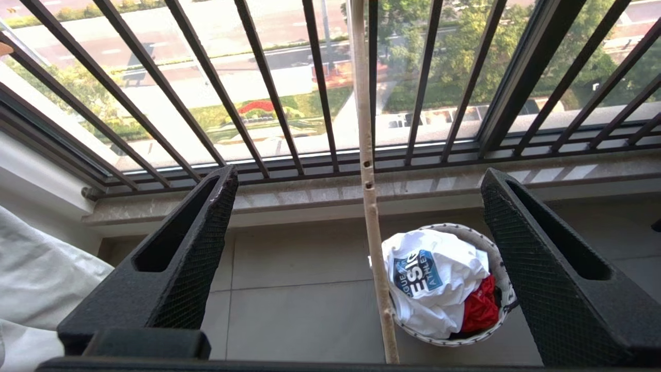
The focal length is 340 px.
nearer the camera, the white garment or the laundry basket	The white garment
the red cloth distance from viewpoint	92.8 centimetres
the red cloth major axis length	14.8 centimetres
